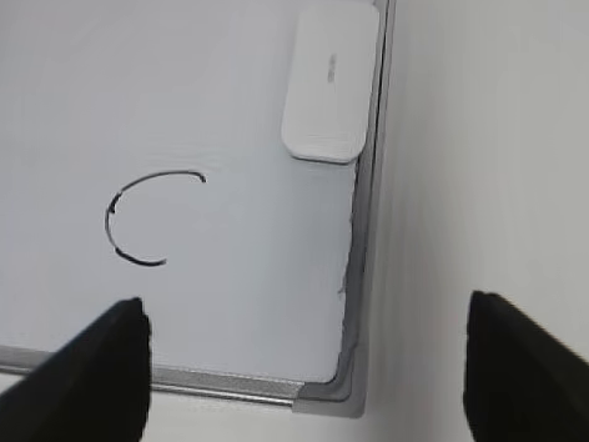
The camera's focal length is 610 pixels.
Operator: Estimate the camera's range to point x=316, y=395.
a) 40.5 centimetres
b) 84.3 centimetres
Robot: a
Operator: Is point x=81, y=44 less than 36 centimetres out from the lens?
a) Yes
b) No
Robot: b
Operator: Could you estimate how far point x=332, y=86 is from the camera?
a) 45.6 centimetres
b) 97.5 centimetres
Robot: a
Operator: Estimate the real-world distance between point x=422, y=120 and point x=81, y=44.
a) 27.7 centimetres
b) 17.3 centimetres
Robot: a
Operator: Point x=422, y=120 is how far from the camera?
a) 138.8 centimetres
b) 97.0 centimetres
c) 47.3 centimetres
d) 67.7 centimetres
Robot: c
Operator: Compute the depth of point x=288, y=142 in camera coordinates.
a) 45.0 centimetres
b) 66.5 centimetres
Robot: a
